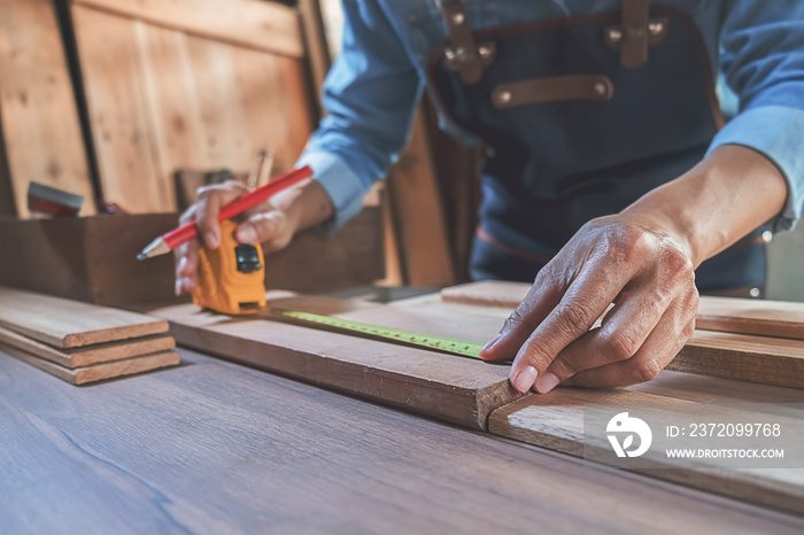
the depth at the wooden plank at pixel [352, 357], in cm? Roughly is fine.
I'd estimate 52 cm.
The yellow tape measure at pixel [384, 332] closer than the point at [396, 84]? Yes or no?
Yes
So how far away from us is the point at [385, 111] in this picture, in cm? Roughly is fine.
The depth is 96 cm.
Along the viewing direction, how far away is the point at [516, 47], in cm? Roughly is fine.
About 80 cm.
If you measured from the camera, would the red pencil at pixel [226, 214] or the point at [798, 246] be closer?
The red pencil at pixel [226, 214] sits closer.
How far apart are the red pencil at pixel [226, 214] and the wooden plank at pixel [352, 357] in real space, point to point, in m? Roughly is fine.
I'd say 0.25 m.
